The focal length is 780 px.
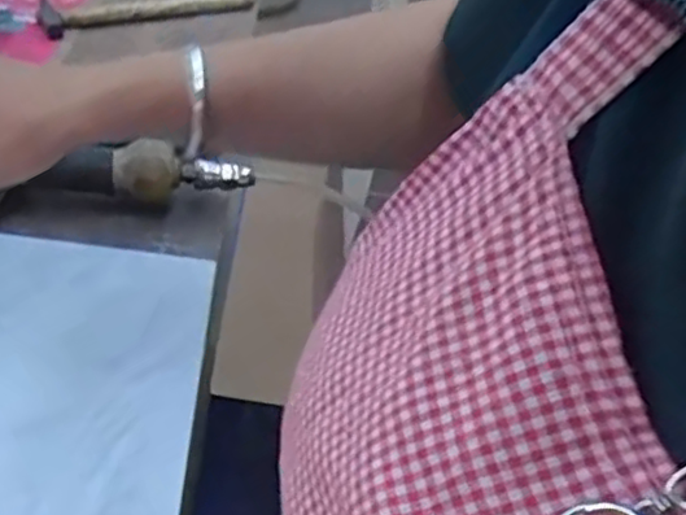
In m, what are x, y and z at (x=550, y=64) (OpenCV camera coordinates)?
(0.050, -0.049, 0.222)

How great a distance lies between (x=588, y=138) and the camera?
20.2cm

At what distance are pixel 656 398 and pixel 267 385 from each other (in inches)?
26.36

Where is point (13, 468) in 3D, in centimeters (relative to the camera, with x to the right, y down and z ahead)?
(-18.0, 11.6, 39.8)

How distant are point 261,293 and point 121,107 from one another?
0.439 m

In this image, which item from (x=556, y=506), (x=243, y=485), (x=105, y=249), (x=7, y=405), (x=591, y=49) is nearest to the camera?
(x=556, y=506)

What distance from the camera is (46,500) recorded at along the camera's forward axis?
0.388 meters

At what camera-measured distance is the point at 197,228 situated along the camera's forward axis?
0.595 m

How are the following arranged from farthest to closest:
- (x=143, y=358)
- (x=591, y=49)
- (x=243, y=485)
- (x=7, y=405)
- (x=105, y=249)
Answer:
(x=243, y=485) → (x=105, y=249) → (x=143, y=358) → (x=7, y=405) → (x=591, y=49)

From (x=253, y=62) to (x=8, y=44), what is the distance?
1.574 feet

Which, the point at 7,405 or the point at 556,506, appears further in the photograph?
the point at 7,405

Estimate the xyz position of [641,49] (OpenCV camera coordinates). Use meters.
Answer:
(0.064, -0.046, 0.199)

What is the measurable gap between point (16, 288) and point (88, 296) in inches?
1.94

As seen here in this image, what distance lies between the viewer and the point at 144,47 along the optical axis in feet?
2.832

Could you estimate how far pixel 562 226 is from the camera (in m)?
0.191

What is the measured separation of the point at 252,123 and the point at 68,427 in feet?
0.662

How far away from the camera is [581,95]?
206 mm

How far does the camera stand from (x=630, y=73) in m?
0.198

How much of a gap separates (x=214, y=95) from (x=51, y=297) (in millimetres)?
182

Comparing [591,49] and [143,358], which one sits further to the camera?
[143,358]

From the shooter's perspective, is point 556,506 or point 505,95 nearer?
point 556,506

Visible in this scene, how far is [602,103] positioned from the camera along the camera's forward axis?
20.0 cm

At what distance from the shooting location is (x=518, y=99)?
0.739 ft
